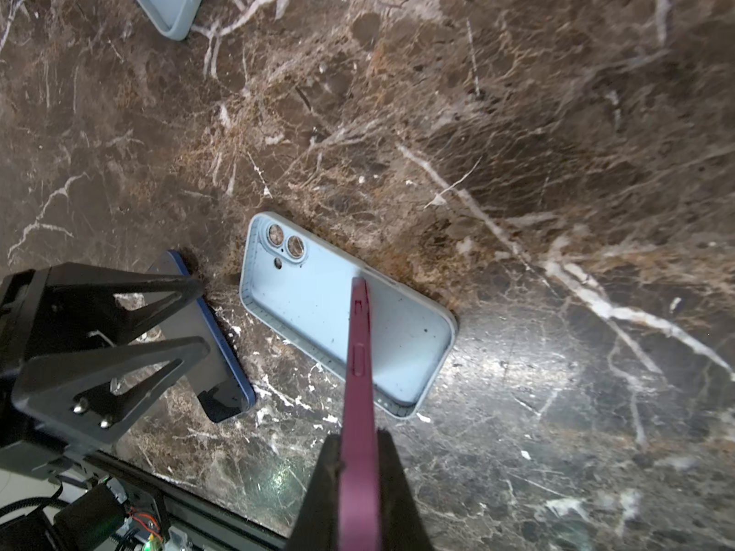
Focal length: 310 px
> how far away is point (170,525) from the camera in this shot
38.5 cm
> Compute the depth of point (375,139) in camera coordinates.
17.0 cm
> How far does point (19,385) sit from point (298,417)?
16.1 cm
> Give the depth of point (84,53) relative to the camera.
26.6 cm
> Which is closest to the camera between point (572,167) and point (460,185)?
point (572,167)
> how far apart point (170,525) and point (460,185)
50.5 cm
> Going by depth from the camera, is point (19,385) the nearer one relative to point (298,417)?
yep
